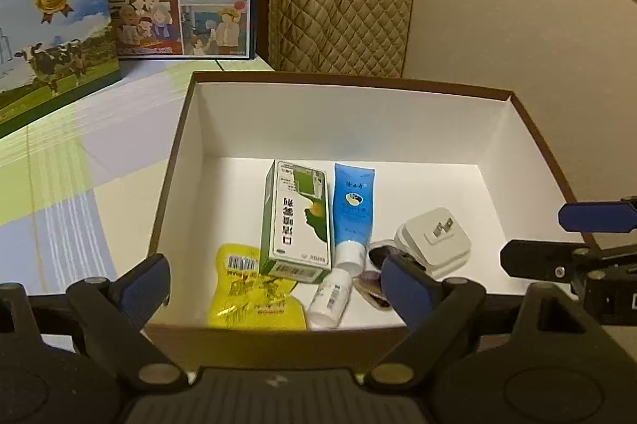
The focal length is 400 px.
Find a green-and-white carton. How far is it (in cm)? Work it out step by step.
Position in the image: (294, 234)
Edge pixels: (263, 219), (329, 223)
Apparent span = √((329 − 263)² + (223 − 219)²) = 66 px
Physical span ≈ 6.0 cm
Distance = focal length × physical span ÷ apparent span = 400 × 6.0 ÷ 66 = 36.4 cm
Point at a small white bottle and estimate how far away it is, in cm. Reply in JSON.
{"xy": [327, 307], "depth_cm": 30.7}
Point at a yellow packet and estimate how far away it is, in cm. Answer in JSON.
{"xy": [247, 299], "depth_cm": 31.1}
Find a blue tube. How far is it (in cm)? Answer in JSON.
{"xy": [354, 184], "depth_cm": 42.7}
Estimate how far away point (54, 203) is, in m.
0.392
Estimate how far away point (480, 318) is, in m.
0.084
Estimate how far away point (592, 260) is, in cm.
12.2
